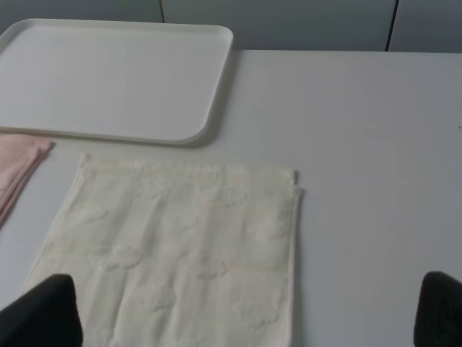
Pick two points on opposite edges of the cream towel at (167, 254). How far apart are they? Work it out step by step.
Actual size ~ 24.3 cm
Edges: (41, 247), (294, 262)
Size in the image = sqrt((294 - 41)**2 + (262 - 247)**2) = 253 px
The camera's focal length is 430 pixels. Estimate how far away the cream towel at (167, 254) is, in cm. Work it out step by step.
Distance from the camera = focal length * actual size / size in the image = 430 * 24.3 / 253 = 41.3 cm
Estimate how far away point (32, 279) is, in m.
0.404
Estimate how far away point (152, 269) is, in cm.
39.6
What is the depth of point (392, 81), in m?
0.544
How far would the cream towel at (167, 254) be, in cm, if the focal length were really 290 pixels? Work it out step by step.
Distance from the camera = focal length * actual size / size in the image = 290 * 24.3 / 253 = 27.9 cm
